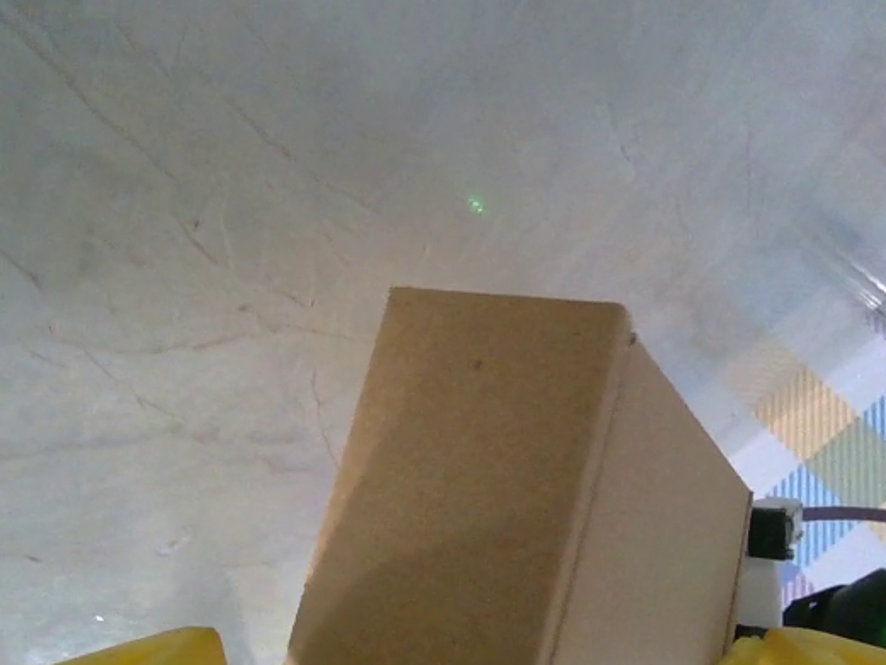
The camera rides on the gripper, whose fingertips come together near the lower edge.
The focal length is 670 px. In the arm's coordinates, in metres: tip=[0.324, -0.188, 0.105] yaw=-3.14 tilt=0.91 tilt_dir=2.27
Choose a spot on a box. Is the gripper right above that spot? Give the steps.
Box: at (497, 562)
Going straight down, the gripper lands at: (192, 278)
Gap right in the image ≈ 0.008 m
Gap up in the image ≈ 0.011 m (as if seen from straight overhead; perspective puts the point's pixel below the landing spot)
Image right, in the arm's axes = (cos(yaw), sin(yaw)) = (cos(-3.14), sin(-3.14)) = (-1.000, -0.002)
Image up, in the arm's axes = (-sin(yaw), cos(yaw)) = (0.002, -1.000)
Move = gap right × image right + gap up × image up = 0.008 × (-1.000, -0.002) + 0.011 × (0.002, -1.000) = (-0.008, -0.011) m
Goal = tip + move = (0.324, -0.188) + (-0.008, -0.011) = (0.316, -0.199) m
Length of the move = √((-0.008)² + (-0.011)²) = 0.014 m
Lined up (within 0.02 m)? 0.014 < 0.02, so yes
